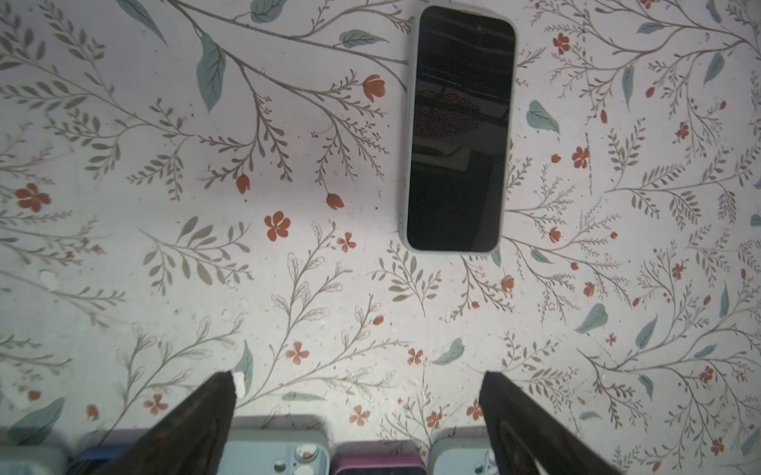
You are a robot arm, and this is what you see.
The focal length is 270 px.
Is the gap between the fingertips and the phone case @ (402, 228) smaller than 0.2 meters? (Y/N)
Answer: Y
